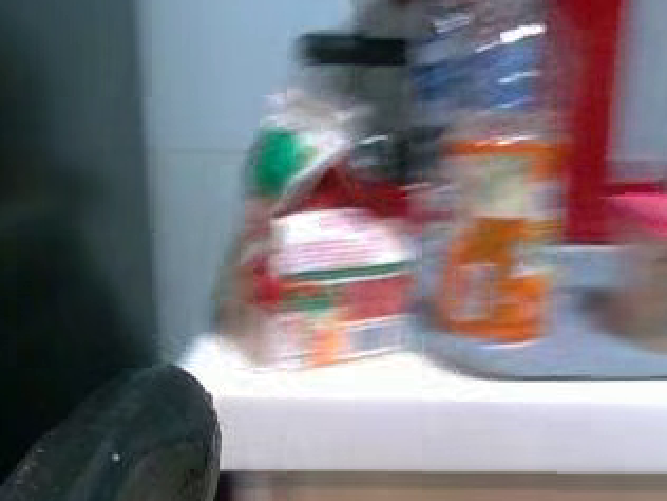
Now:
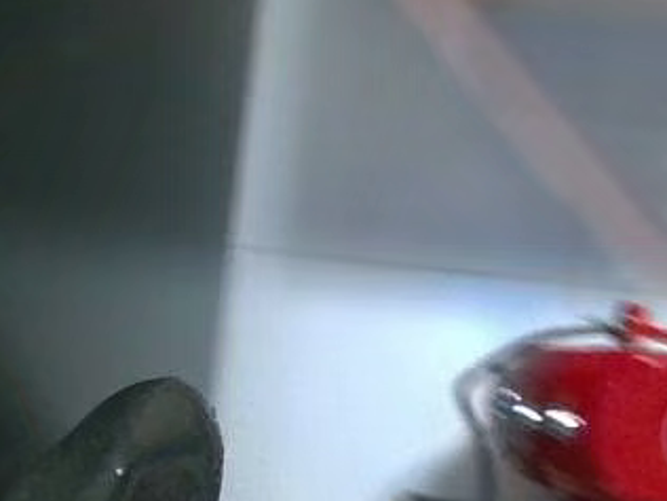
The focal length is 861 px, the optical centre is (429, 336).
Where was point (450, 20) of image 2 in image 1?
out of view
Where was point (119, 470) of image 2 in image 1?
on the gripper
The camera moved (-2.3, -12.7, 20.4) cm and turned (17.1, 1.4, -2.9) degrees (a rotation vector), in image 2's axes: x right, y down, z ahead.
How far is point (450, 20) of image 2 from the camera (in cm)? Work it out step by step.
Match in image 1: out of view, so can't triangulate
Depth by eye ≈ 71.7 cm
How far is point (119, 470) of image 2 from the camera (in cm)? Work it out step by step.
Match in image 1: it moves with the camera, so can't triangulate
Depth by eye ≈ 7.3 cm
